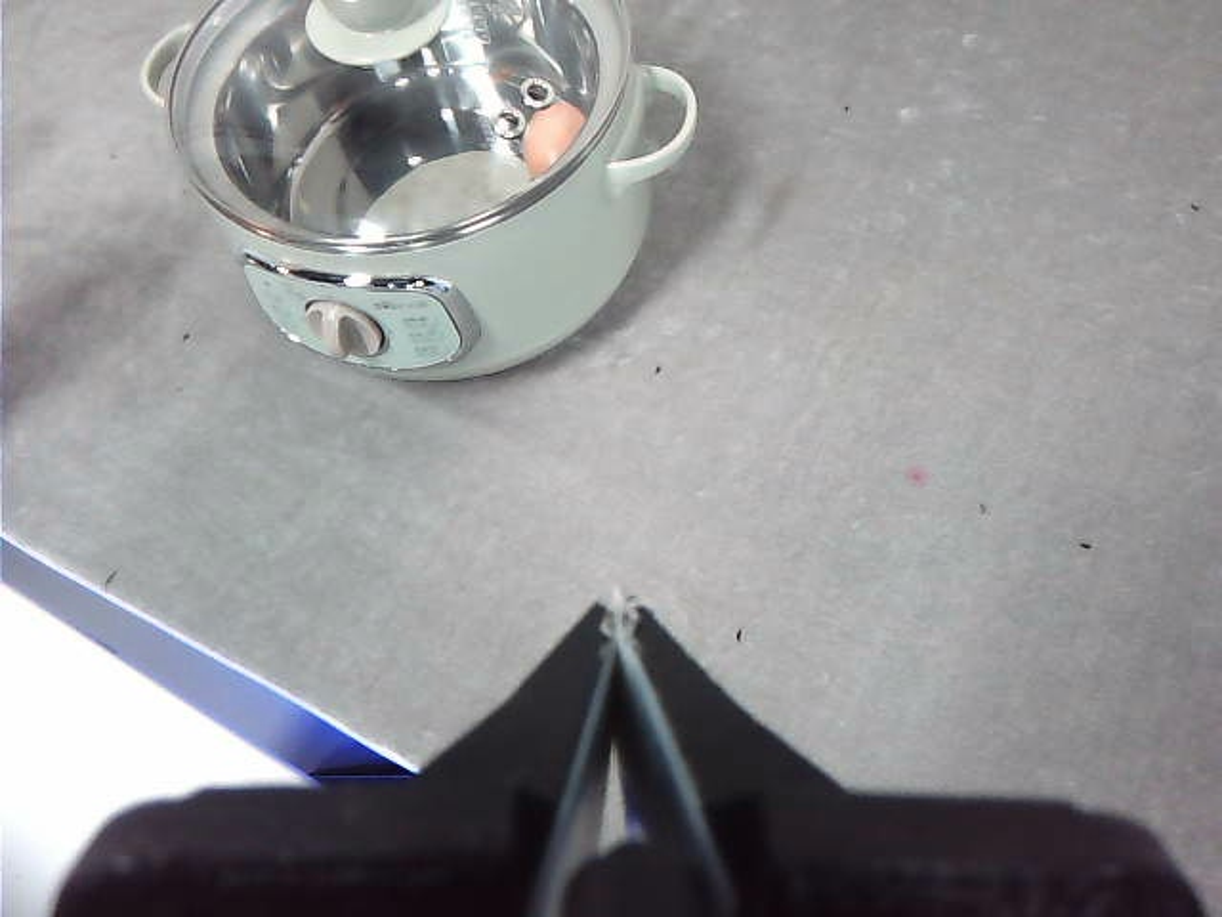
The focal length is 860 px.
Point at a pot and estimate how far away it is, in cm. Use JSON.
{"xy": [430, 205], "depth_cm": 54.4}
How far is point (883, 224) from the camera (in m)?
0.540
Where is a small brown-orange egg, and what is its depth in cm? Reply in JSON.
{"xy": [554, 128], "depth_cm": 49.6}
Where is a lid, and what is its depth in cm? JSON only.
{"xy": [417, 148], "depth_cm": 55.0}
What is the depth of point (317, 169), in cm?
52.1
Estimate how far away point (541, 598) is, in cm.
45.7
